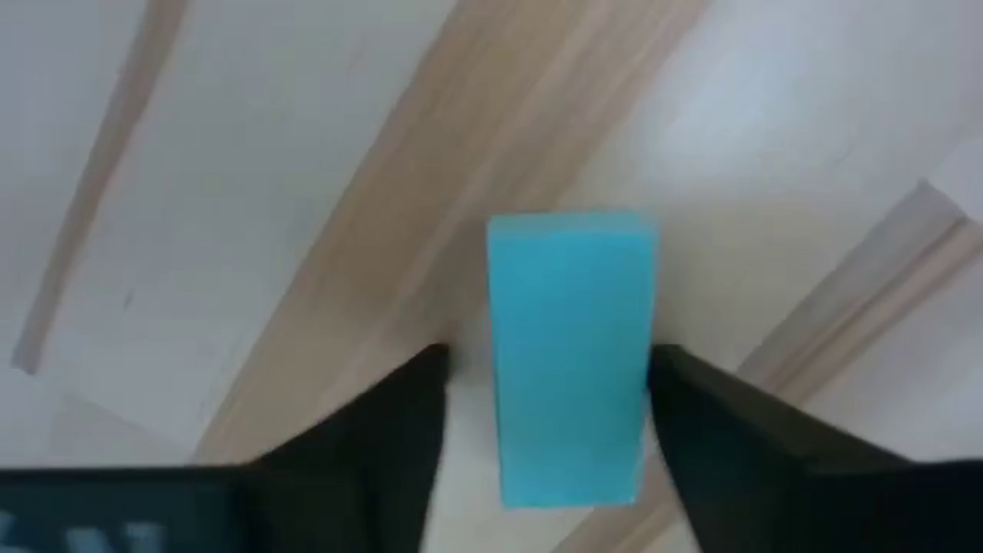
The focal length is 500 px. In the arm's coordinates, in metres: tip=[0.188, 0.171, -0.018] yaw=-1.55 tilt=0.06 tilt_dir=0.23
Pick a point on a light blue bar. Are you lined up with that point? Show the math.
Light blue bar: pixel (572, 357)
Going straight down, the gripper lands at: (547, 365)
Gap right in the picture ≈ 0.002 m
Gap up in the picture ≈ 0.013 m
Picture right, in the arm's axes = (cos(yaw), sin(yaw)) = (cos(-1.55), sin(-1.55)) = (0.021, -1.000)
Picture up, in the arm's axes = (-sin(yaw), cos(yaw)) = (1.000, 0.021)
Move = gap right × picture right + gap up × picture up = 0.002 × (0.021, -1.000) + 0.013 × (1.000, 0.021) = (0.013, -0.002) m
New position = tip + move = (0.188, 0.171) + (0.013, -0.002) = (0.201, 0.169) m
Length of the move = √(0.013² + (-0.002)²) = 0.013 m
Lined up (within 0.02 m)? 0.013 < 0.02, so yes
